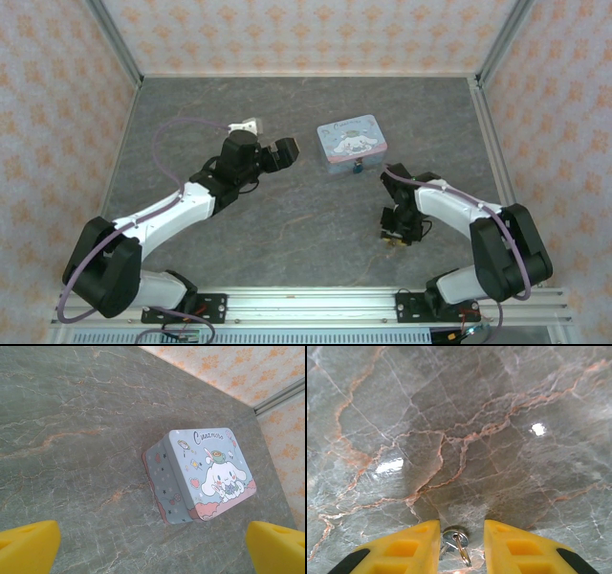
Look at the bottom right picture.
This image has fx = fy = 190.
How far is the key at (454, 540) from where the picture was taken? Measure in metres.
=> 0.10 metres
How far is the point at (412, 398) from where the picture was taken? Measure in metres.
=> 0.06 metres
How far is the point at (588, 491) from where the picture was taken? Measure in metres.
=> 0.08 metres
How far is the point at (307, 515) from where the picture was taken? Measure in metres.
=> 0.09 metres
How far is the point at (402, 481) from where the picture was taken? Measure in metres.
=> 0.08 metres
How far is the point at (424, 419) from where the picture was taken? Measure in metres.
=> 0.06 metres
